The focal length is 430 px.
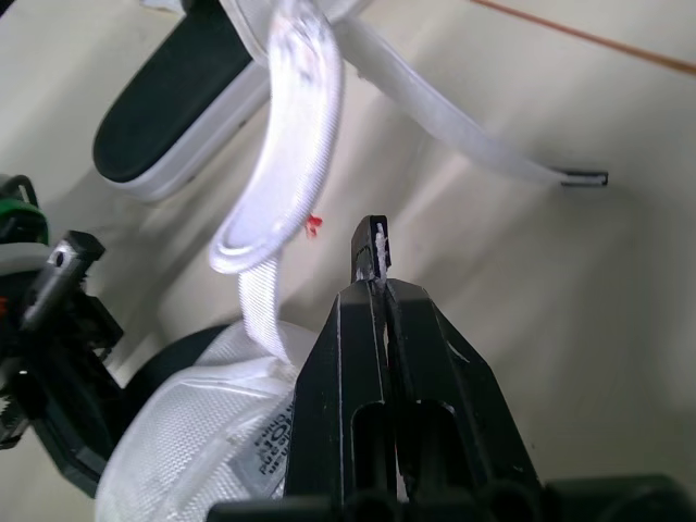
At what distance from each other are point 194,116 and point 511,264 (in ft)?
0.547

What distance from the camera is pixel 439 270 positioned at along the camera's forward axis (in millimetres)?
148

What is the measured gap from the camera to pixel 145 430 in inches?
5.12

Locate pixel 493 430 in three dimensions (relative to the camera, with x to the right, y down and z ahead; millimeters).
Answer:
(21, 24, 61)

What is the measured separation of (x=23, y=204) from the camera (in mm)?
194

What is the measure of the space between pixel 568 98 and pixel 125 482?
19.3 centimetres

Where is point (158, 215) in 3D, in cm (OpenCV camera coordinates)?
(-10.5, -2.5, 23.2)

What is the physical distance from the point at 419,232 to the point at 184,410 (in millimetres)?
99

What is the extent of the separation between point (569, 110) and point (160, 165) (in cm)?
18.6

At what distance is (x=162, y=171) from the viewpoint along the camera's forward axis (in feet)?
0.711

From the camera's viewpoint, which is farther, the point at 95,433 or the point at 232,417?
the point at 95,433

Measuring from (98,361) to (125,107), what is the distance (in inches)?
5.47

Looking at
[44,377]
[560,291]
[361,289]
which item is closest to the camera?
[361,289]

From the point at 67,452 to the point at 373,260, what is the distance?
148 mm

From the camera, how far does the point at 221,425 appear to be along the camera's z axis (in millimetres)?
117

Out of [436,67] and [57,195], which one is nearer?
[436,67]

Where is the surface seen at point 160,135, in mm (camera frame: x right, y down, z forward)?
(-96, -64, 214)

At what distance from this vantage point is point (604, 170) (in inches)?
5.30

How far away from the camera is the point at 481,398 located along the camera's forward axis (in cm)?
6.5

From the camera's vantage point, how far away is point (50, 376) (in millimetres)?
171

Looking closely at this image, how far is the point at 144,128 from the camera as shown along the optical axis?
221 mm

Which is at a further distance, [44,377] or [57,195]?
[57,195]

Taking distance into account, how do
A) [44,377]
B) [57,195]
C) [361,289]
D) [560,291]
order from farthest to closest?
1. [57,195]
2. [44,377]
3. [560,291]
4. [361,289]
